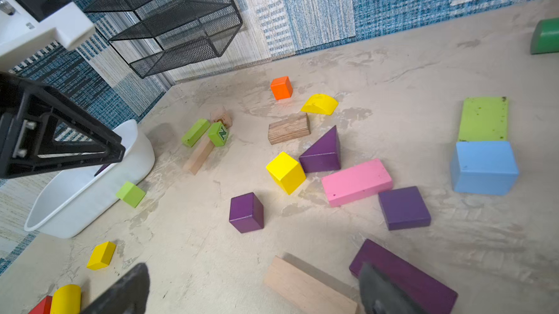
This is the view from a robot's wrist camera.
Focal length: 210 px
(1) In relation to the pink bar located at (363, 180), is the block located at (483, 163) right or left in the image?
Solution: right
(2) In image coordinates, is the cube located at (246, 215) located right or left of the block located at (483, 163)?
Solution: left
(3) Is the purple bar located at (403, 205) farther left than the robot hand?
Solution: no
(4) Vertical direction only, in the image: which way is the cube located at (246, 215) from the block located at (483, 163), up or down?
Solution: down
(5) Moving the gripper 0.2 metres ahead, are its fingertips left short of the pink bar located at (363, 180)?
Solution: no
